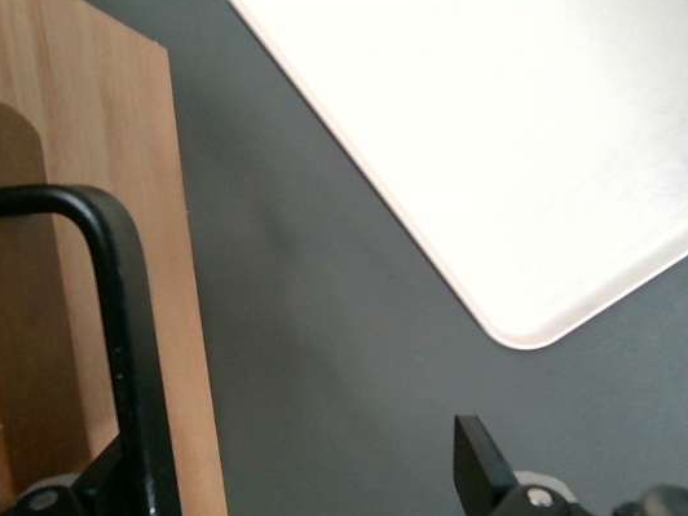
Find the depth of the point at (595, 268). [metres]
0.359 metres
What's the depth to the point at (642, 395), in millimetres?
369 millimetres
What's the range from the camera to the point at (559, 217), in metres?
0.358 metres
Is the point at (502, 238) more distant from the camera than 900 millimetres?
no
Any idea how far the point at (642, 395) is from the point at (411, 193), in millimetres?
225 millimetres
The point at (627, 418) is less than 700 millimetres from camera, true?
yes
